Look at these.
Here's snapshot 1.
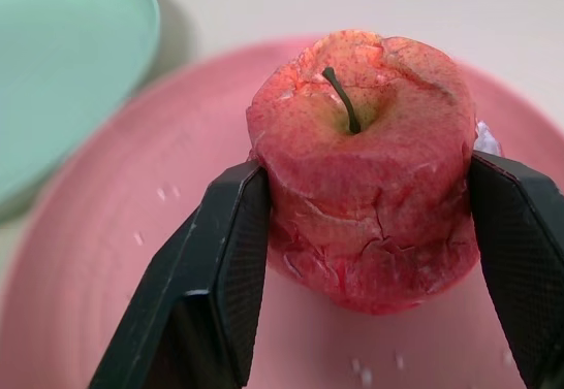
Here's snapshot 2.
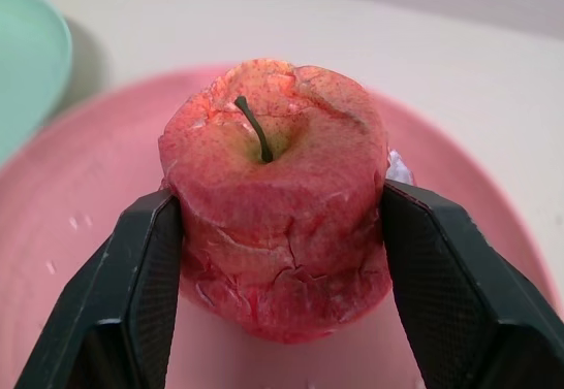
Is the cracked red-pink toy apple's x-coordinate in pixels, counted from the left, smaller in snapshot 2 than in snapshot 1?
yes
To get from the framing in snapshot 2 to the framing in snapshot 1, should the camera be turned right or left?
left
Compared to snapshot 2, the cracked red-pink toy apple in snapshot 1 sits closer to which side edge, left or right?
right
